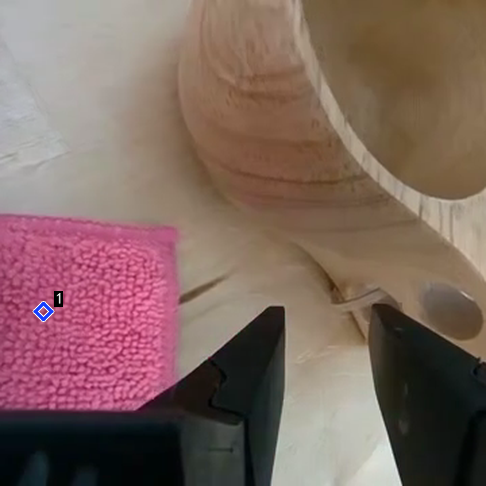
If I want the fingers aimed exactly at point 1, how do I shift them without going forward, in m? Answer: 0.067 to the left, 0.005 up
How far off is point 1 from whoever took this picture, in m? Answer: 0.106
